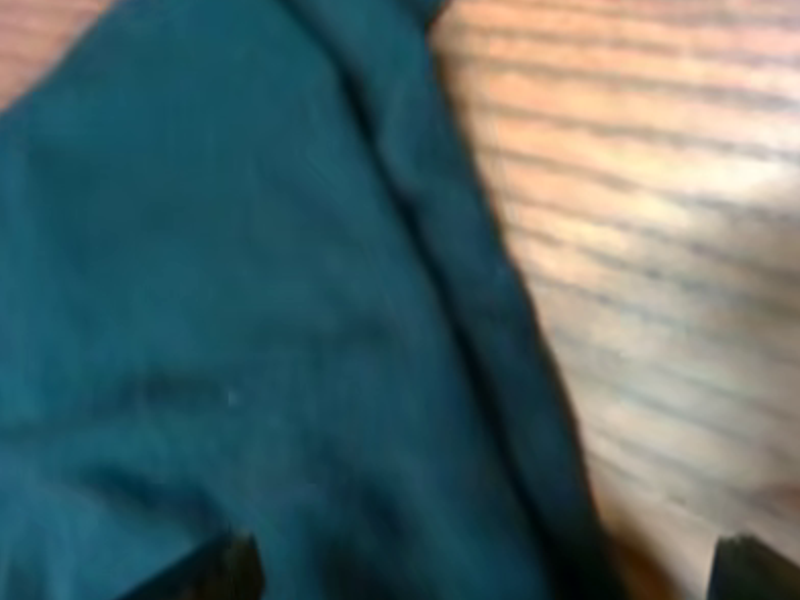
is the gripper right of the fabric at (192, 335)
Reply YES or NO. YES
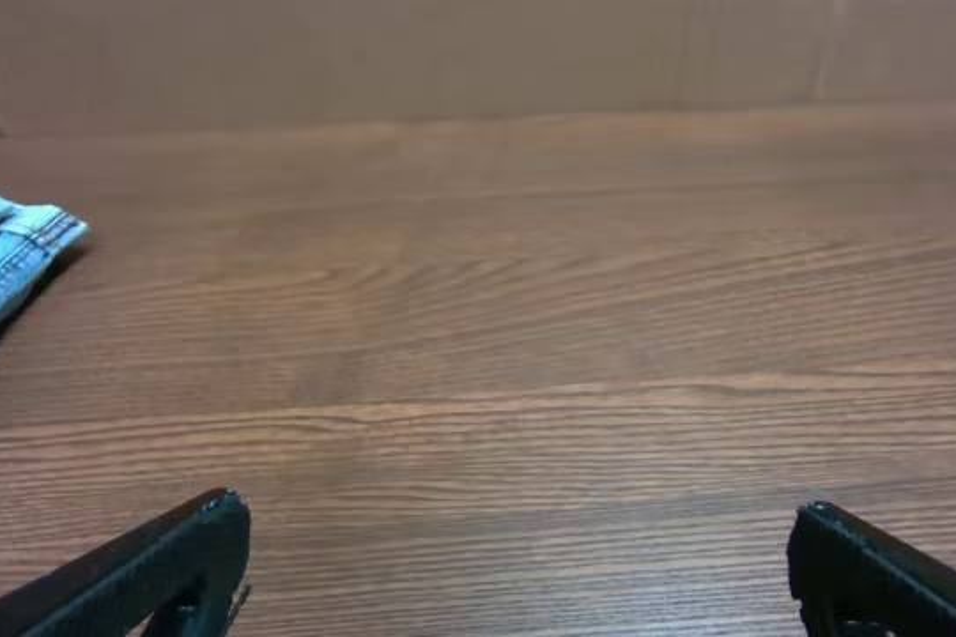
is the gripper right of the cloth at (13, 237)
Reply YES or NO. YES
